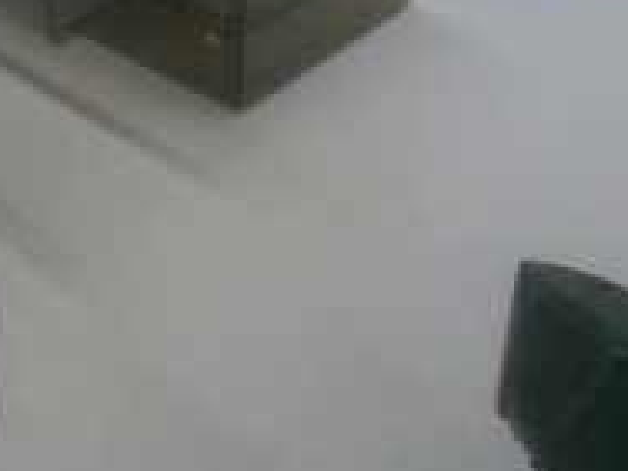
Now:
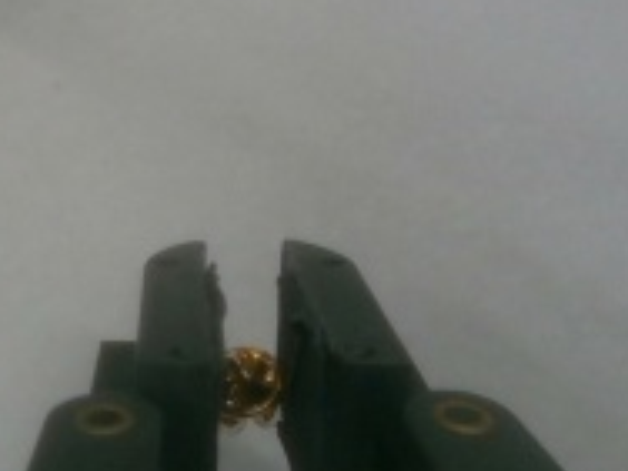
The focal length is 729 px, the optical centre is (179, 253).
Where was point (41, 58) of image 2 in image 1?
[101, 317]
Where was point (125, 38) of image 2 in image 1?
[166, 310]
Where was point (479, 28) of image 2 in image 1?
[436, 333]
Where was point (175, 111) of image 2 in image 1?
[198, 370]
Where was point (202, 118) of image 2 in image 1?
[218, 378]
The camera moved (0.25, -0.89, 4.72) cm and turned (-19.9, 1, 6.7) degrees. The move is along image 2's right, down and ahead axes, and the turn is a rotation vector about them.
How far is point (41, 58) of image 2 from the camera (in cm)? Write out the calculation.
In image 1: (101, 317)
Lens distortion: small
With the camera's turn undone = (101, 317) rotated by (19.9, -1, -6.7) degrees = (79, 70)
Parallax in x = 79 - 41 = 38 px
Pixels from centre = 79 - 179 = -100 px
Depth = (focal length × move right - pixels from centre × move ahead) / parallax = (729 × 0.25 - (-100) × 4.72) / 38 = (182.25 - (-472)) / 38 = 654.25 / 38 = 17.2 cm
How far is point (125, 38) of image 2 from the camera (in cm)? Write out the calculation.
In image 1: (166, 310)
Lens distortion: small
With the camera's turn undone = (166, 310) rotated by (19.9, -1, -6.7) degrees = (144, 54)
Parallax in x = 144 - 125 = 19 px
Pixels from centre = 144 - 179 = -35 px
Depth = (focal length × move right - pixels from centre × move ahead) / parallax = (729 × 0.25 - (-35) × 4.72) / 19 = (182.25 - (-165.2)) / 19 = 347.45 / 19 = 18.3 cm
